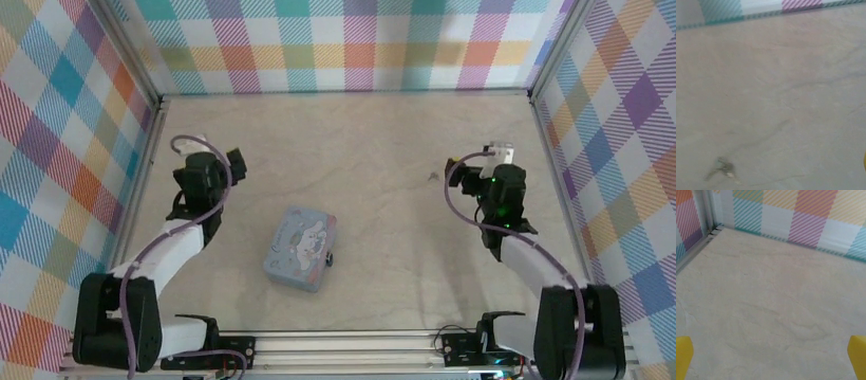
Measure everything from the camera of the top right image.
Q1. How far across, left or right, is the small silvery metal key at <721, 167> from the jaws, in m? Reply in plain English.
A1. Compared with the fingertips, the small silvery metal key at <721, 167> sits off to the side by 0.035m left.

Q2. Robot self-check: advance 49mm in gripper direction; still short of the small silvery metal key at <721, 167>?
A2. yes

